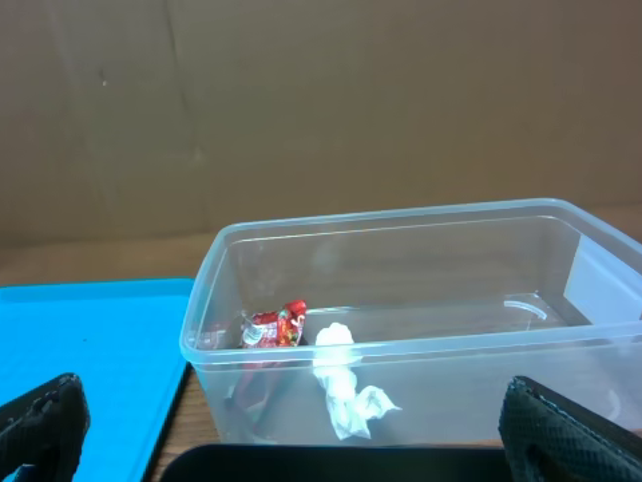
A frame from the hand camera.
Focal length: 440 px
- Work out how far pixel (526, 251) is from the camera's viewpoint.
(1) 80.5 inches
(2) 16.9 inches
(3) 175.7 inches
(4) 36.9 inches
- (2) 16.9 inches
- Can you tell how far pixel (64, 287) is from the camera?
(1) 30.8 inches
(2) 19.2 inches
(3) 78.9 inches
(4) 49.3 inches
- (2) 19.2 inches
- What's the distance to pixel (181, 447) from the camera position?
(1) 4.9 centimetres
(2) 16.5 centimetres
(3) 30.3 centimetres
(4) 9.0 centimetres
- (3) 30.3 centimetres
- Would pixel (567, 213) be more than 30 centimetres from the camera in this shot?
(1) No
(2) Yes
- (2) Yes
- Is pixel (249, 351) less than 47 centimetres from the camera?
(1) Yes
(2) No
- (1) Yes
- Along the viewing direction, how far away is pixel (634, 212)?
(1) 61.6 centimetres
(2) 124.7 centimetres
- (1) 61.6 centimetres
